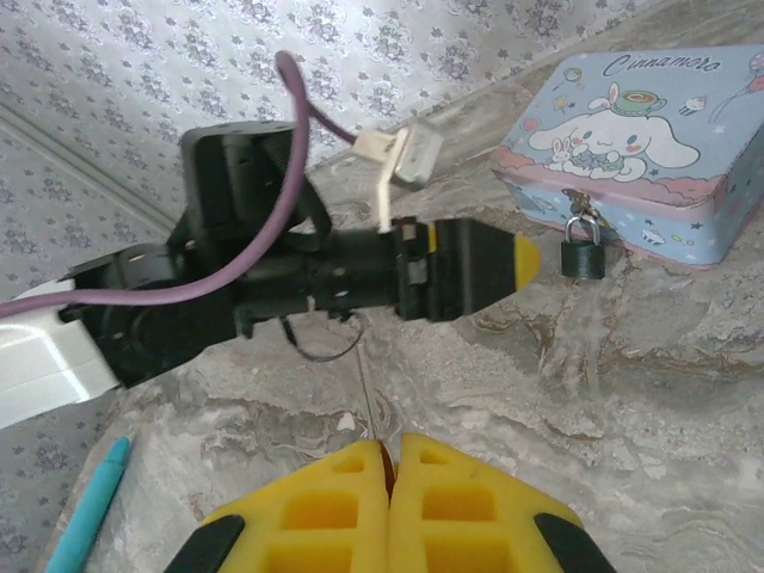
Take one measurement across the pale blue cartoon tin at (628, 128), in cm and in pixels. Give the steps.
Physical span ≈ 15.2 cm
Edges: (628, 53), (628, 247)
Span in the image = 247 − 53 = 194 px
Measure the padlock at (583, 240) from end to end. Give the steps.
Physical span ≈ 5.0 cm
Edges: (583, 213), (583, 278)
Span in the image = 278 − 213 = 65 px
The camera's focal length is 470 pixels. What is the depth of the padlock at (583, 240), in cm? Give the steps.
Depth = focal length × physical span / span in the image = 470 × 5.0 / 65 = 36.2 cm
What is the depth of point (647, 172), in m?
0.30
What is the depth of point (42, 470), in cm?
70.8
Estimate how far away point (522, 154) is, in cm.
37.6
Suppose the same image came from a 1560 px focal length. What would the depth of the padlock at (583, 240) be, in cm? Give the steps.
Depth = focal length × physical span / span in the image = 1560 × 5.0 / 65 = 120.0 cm
